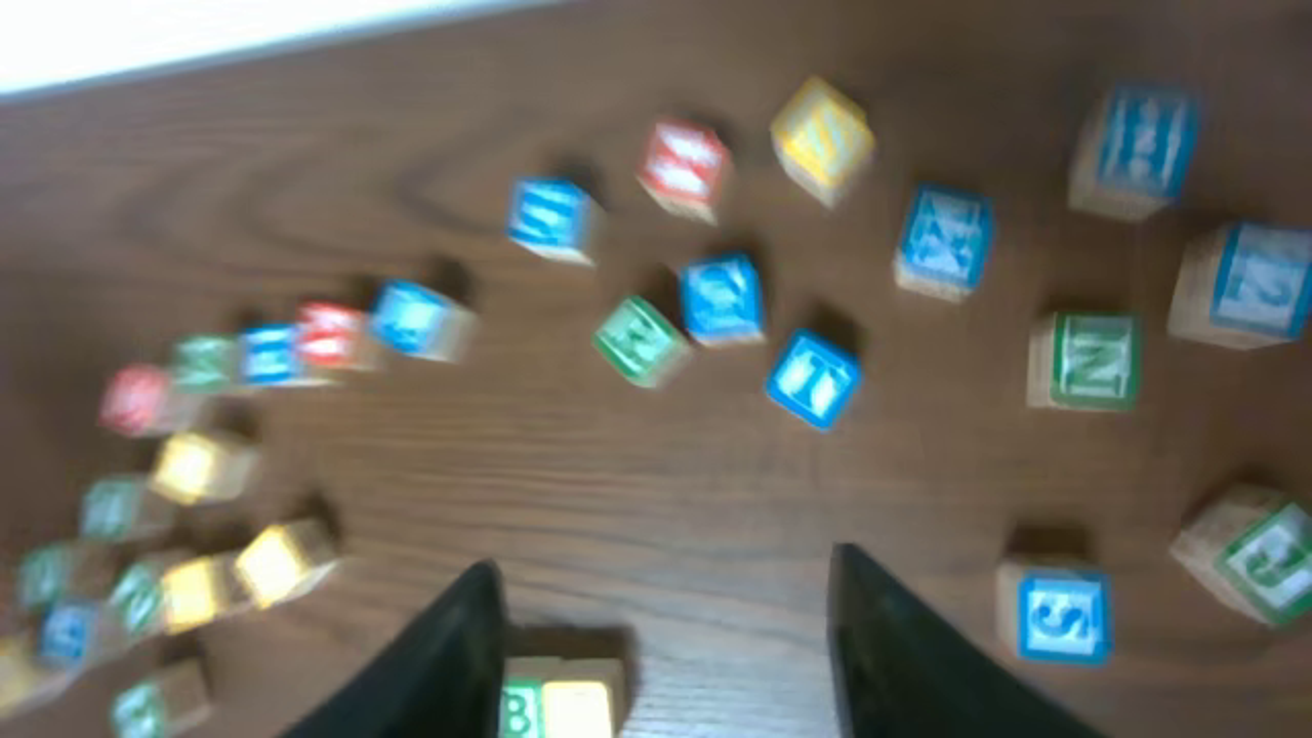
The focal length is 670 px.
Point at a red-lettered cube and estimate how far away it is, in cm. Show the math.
Pixel: (689, 165)
Opposite edges: (672, 211), (699, 127)
Apparent size = sqrt((699 - 672)**2 + (211 - 127)**2) = 88 px
Physical size ~ 4.0 cm
Distance from the camera = focal length * physical size / apparent size = 670 * 4.0 / 88 = 30.5 cm
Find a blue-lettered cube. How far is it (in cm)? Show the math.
Pixel: (812, 382)
Opposite edges: (781, 359), (847, 400)
Apparent size = sqrt((847 - 781)**2 + (400 - 359)**2) = 78 px
Physical size ~ 3.2 cm
Distance from the camera = focal length * physical size / apparent size = 670 * 3.2 / 78 = 27.5 cm
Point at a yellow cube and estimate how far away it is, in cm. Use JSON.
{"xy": [823, 134], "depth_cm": 29.1}
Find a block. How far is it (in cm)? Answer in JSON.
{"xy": [1140, 130], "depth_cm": 25.9}
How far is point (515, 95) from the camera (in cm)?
36.4
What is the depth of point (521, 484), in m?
0.342
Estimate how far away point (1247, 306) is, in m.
0.248
